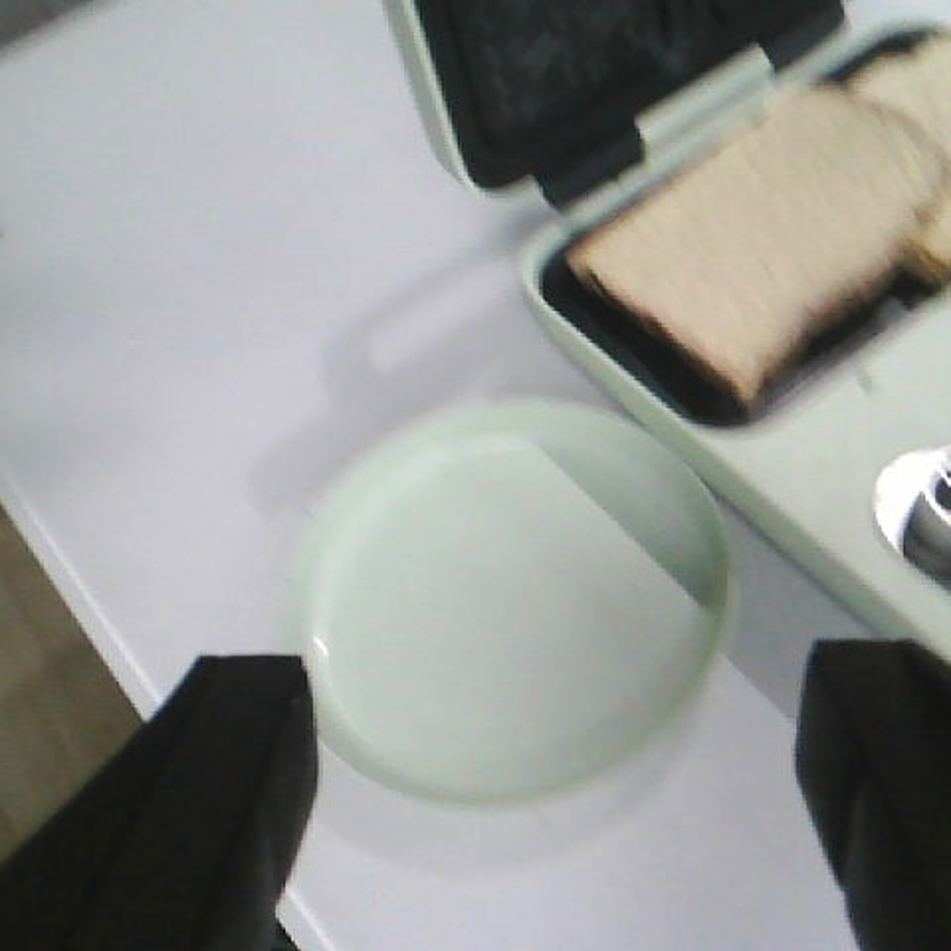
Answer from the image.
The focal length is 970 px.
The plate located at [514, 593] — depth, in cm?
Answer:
40.2 centimetres
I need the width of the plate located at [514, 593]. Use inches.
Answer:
6.9 inches
